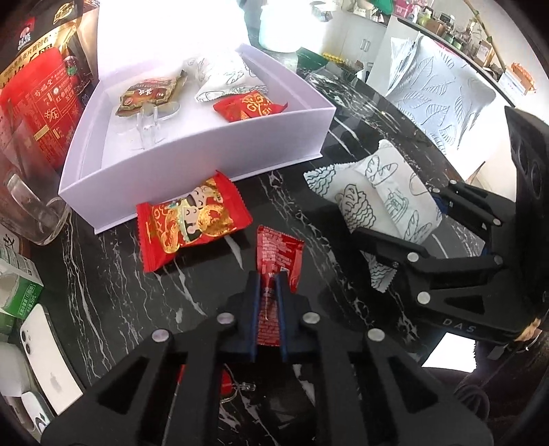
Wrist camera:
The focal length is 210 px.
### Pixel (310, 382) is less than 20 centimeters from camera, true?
Yes.

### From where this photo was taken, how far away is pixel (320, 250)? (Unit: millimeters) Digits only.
152

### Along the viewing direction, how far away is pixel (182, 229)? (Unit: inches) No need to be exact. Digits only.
5

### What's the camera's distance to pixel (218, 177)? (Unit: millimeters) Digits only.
153

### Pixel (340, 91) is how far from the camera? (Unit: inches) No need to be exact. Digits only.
11

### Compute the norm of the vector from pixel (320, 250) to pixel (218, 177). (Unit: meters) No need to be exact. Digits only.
0.09

